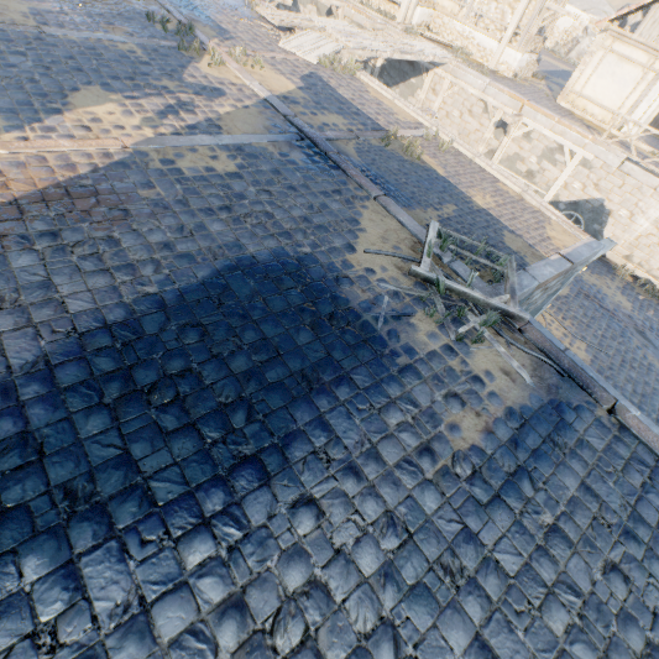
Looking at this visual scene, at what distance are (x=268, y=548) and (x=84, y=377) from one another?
2040 millimetres

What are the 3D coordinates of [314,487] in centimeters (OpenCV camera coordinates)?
(-11, 129, 334)

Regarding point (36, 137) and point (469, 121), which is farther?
point (469, 121)

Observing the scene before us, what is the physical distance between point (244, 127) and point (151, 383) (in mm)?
5429

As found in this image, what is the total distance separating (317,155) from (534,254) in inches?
174

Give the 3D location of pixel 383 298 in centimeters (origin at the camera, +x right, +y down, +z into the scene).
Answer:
(72, -41, 508)

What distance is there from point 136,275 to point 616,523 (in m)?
5.46

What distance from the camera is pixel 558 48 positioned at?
29.8m

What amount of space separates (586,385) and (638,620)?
247 cm

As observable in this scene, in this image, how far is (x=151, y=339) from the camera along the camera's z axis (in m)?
3.83

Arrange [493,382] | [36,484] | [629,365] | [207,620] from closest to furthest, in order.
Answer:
1. [207,620]
2. [36,484]
3. [493,382]
4. [629,365]

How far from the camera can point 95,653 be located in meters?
2.45

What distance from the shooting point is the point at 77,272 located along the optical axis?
4100 millimetres

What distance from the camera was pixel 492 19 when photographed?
1712 cm

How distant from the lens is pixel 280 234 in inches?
211

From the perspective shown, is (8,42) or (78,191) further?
(8,42)

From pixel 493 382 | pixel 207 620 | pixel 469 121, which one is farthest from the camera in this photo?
pixel 469 121

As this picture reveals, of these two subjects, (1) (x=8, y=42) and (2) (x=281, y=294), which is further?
(1) (x=8, y=42)

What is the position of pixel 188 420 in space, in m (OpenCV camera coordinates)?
(-1.17, 0.75, 3.43)

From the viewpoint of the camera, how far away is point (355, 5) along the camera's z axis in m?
17.8

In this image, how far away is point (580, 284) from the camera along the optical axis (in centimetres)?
1338

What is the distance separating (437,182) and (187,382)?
6.53 metres

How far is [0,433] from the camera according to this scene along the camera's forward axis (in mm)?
3033
